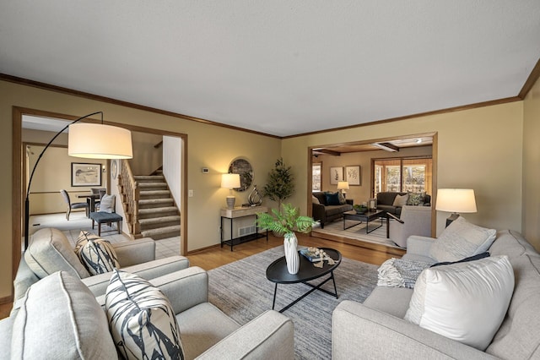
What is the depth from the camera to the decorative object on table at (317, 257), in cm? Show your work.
Edges: (299, 250), (335, 262)
Physical size parallel to the image plane ~ 43.5 cm
Size in the image = sqrt((335 - 299)**2 + (262 - 250)**2) = 38 px
Focal length ~ 230 px
Distance = focal length * physical size / size in the image = 230 * 43.5 / 38 = 263.3 cm
